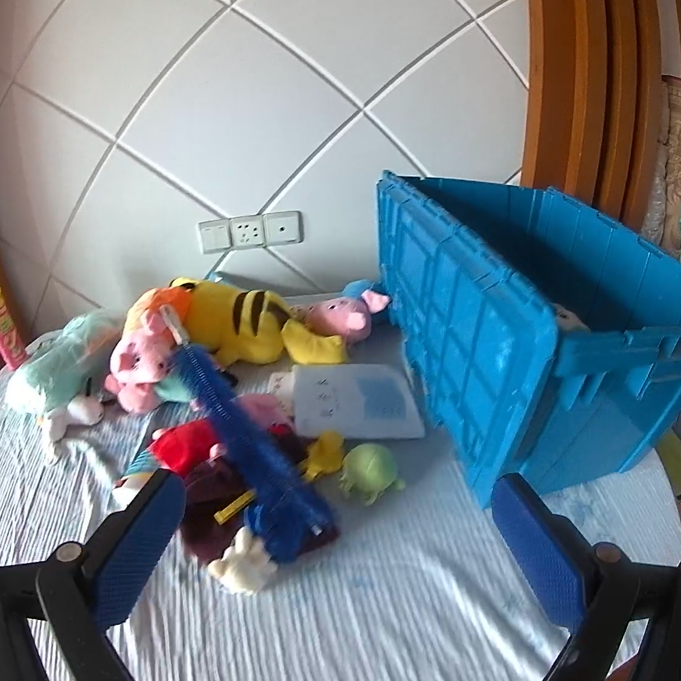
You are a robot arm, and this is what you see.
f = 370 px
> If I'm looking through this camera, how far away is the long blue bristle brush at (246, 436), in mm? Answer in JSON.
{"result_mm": 437}
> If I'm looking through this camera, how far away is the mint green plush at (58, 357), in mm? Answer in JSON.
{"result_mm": 498}
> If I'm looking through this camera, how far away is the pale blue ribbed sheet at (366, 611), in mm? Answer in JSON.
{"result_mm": 345}
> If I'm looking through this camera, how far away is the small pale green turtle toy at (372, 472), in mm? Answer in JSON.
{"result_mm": 445}
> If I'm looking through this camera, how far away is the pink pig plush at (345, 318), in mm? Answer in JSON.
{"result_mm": 673}
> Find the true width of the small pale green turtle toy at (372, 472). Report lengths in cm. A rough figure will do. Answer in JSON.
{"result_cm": 8}
